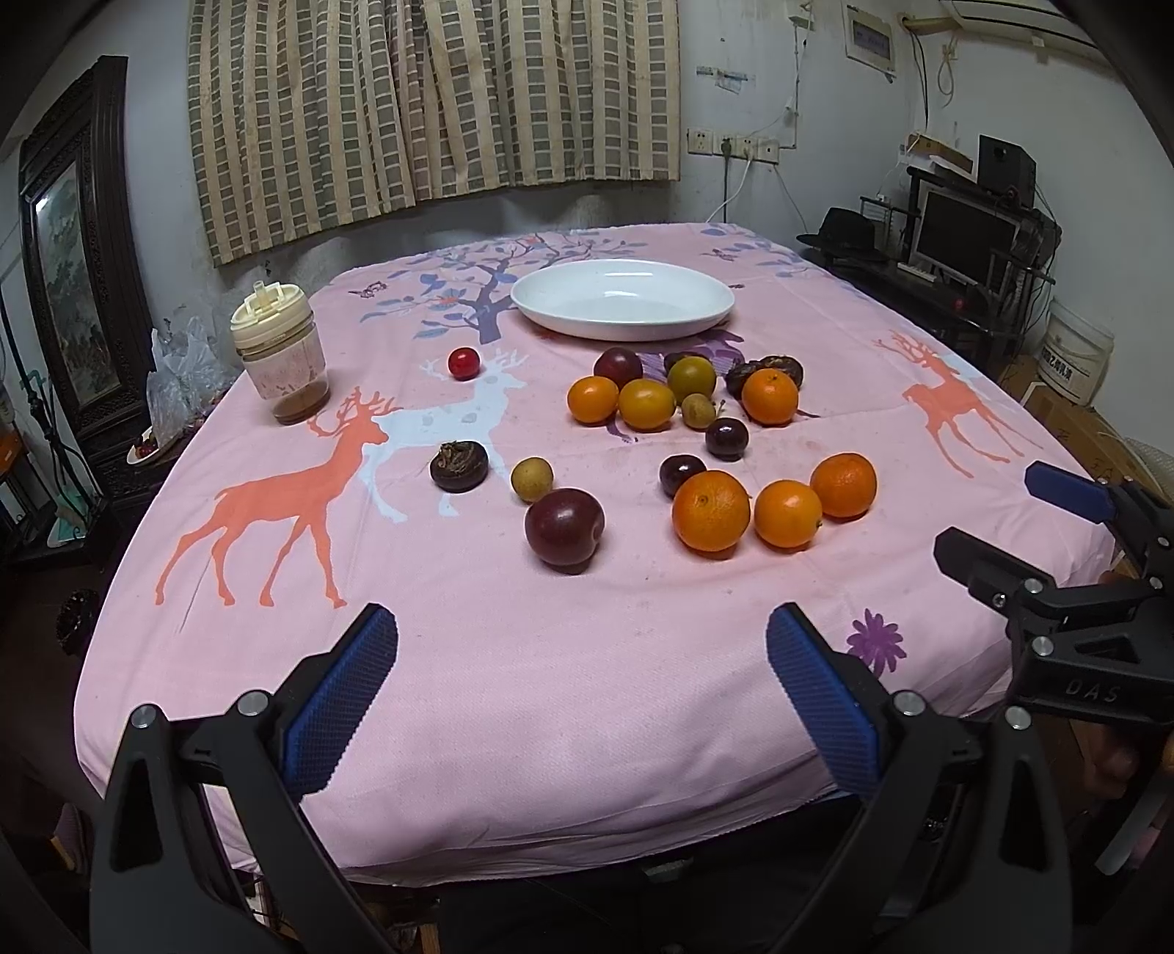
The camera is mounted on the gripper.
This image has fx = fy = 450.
Question: the plastic jar vs the pink tablecloth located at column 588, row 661, which is further away
Answer: The plastic jar, by depth.

Question: Between the red cherry tomato and the large dark plum, which is further from where the shot was taken?
Answer: The more distant is the red cherry tomato.

Question: what's the real distance the red cherry tomato located at column 464, row 362 to the empty white plate located at column 622, row 299
Roughly is fine.
Answer: Roughly 239 mm.

